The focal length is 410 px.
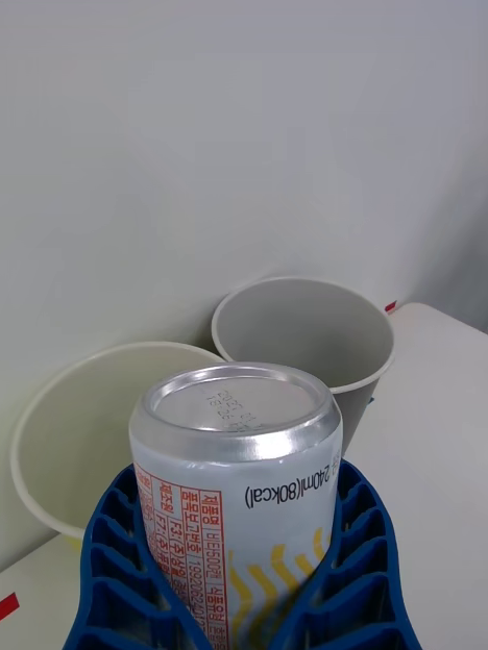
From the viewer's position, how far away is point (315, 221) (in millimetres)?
552

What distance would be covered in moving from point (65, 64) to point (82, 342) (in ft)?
0.765

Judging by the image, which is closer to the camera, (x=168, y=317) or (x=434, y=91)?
(x=168, y=317)

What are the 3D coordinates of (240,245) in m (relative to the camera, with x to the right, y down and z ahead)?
(-0.004, -0.094, 0.483)

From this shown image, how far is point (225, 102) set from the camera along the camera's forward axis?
1.258ft

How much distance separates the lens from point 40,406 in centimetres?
37.0

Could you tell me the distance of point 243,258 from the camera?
1.629 ft

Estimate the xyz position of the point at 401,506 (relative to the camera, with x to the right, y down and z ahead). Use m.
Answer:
(0.210, 0.242, 0.540)

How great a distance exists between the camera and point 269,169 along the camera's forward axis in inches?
17.98

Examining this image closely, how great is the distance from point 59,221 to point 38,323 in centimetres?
9.4

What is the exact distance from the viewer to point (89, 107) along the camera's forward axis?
31.1cm

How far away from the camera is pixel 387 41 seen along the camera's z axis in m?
0.477

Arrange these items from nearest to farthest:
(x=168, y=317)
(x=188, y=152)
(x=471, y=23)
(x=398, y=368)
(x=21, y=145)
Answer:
1. (x=21, y=145)
2. (x=188, y=152)
3. (x=168, y=317)
4. (x=471, y=23)
5. (x=398, y=368)

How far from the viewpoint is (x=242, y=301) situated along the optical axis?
51.8cm

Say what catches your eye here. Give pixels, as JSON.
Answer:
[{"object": "can", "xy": [238, 483]}]

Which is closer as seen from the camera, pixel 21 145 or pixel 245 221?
pixel 21 145

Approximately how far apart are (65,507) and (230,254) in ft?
1.026

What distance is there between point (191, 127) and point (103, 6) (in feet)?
0.356
